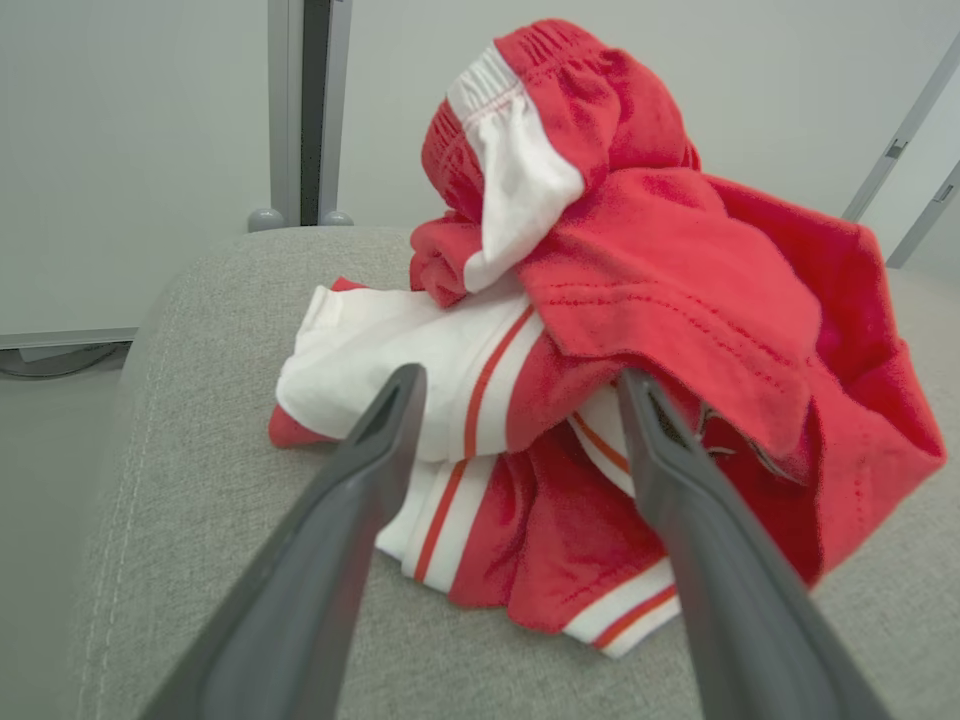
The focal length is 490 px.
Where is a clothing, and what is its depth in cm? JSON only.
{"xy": [589, 329], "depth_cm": 10.6}
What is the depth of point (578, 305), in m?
0.109
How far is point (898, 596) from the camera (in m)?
0.175
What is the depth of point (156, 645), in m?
0.137
